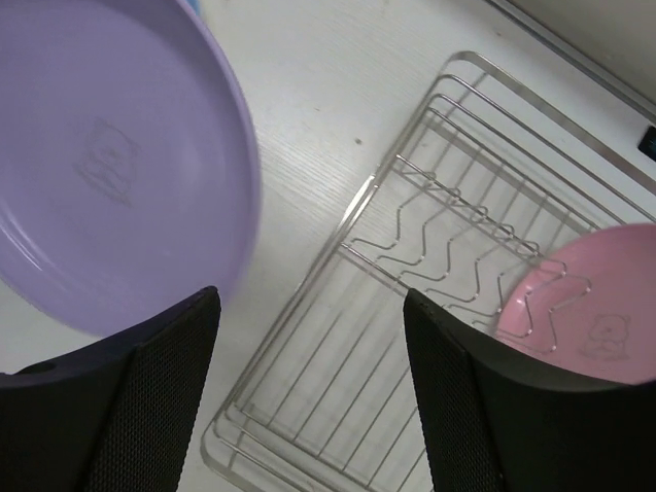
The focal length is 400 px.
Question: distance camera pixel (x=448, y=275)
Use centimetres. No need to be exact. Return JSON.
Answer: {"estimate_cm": 44}

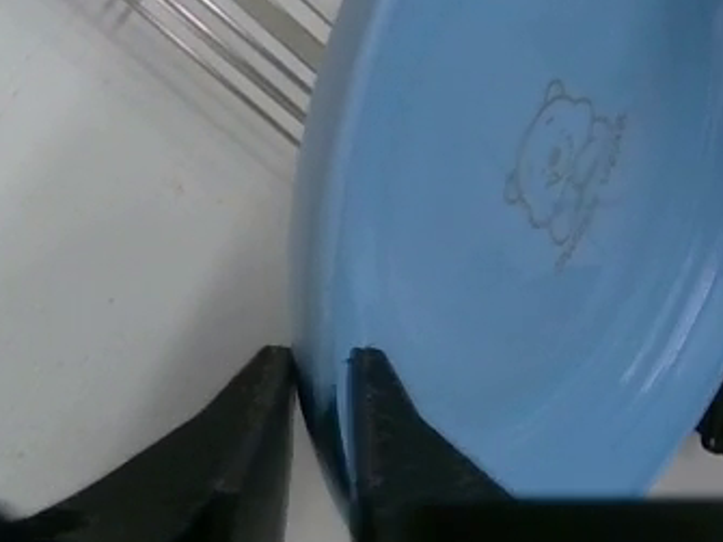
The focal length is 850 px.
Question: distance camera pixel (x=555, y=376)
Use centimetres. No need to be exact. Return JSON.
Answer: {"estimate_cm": 23}

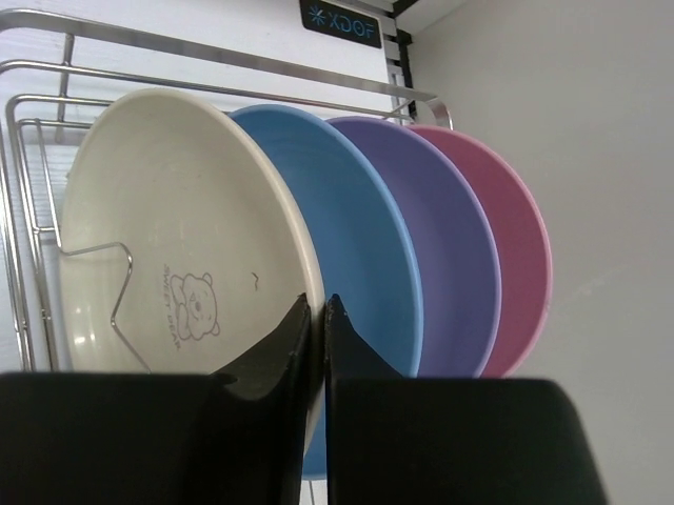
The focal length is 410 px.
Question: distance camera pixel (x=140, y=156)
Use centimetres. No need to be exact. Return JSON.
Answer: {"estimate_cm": 19}

